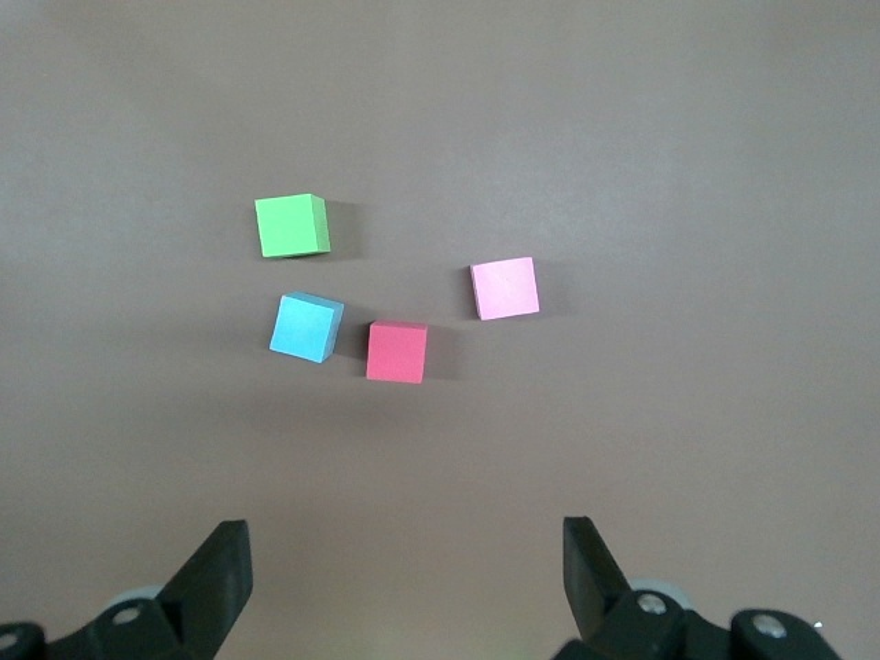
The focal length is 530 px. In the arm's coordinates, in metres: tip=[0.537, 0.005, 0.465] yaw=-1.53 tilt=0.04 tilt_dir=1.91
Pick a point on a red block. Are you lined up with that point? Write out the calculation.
Red block: at (395, 354)
Going straight down, the gripper lands at: (446, 331)
Offset right in the image ≈ -0.054 m
Offset up in the image ≈ -0.016 m
Image right, in the arm's axes = (cos(yaw), sin(yaw)) = (cos(-1.53), sin(-1.53)) = (0.041, -0.999)
Image up, in the arm's axes = (-sin(yaw), cos(yaw)) = (0.999, 0.041)
Move = offset right × image right + offset up × image up = -0.054 × (0.041, -0.999) + (-0.016) × (0.999, 0.041) = (-0.018, 0.053) m
New position = tip + move = (0.537, 0.005) + (-0.018, 0.053) = (0.519, 0.058) m
Length of the move = √((-0.018)² + 0.053²) = 0.056 m
Lined up (within 0.02 m)? 0.056 ≥ 0.02, so no
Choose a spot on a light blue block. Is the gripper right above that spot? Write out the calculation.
Light blue block: at (307, 326)
Going straight down, the gripper lands at: (446, 331)
Offset right in the image ≈ -0.148 m
Offset up in the image ≈ 0.015 m
Image right, in the arm's axes = (cos(yaw), sin(yaw)) = (cos(-1.53), sin(-1.53)) = (0.041, -0.999)
Image up, in the arm's axes = (-sin(yaw), cos(yaw)) = (0.999, 0.041)
Move = offset right × image right + offset up × image up = -0.148 × (0.041, -0.999) + 0.015 × (0.999, 0.041) = (0.009, 0.148) m
New position = tip + move = (0.537, 0.005) + (0.009, 0.148) = (0.546, 0.153) m
Length of the move = √(0.009² + 0.148²) = 0.148 m
Lined up (within 0.02 m)? 0.148 ≥ 0.02, so no
